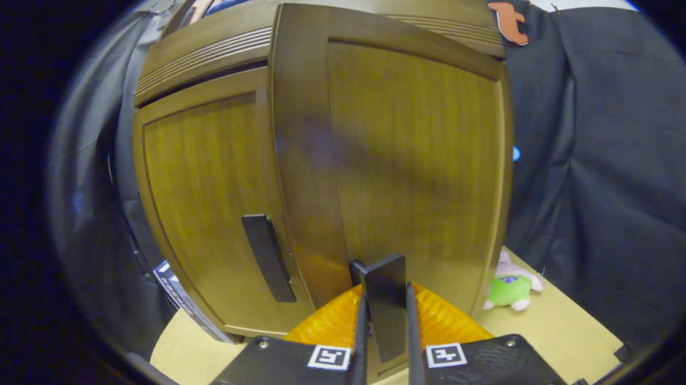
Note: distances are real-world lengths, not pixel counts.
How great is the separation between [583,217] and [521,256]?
347 millimetres

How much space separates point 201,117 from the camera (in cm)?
22.9

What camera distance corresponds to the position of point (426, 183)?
19.3 centimetres

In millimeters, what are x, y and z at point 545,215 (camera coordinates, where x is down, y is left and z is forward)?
(110, -820, 661)

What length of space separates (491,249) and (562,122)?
81.3 cm

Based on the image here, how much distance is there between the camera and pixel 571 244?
589 mm

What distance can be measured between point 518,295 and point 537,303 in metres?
0.08

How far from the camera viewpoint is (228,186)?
25.5 centimetres

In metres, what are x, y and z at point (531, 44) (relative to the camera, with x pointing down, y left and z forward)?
(-0.701, -0.706, 0.485)

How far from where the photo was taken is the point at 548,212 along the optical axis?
2.154ft

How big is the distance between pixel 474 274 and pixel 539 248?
2.677 ft

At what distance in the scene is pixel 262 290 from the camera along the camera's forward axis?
0.30 m

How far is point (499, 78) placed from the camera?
0.629 ft

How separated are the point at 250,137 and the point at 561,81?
1.09 m

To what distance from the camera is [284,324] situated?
1.088 ft

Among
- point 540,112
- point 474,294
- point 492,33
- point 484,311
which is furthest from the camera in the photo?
point 540,112

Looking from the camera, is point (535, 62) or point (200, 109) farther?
point (535, 62)

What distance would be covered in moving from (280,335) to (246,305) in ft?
0.32

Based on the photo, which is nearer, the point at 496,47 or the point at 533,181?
the point at 496,47

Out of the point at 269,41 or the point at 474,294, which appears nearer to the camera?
the point at 269,41

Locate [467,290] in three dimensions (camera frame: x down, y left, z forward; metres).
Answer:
(0.170, -0.178, 0.275)

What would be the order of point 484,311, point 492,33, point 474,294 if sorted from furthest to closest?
1. point 484,311
2. point 474,294
3. point 492,33

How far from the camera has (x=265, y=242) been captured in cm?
24.2
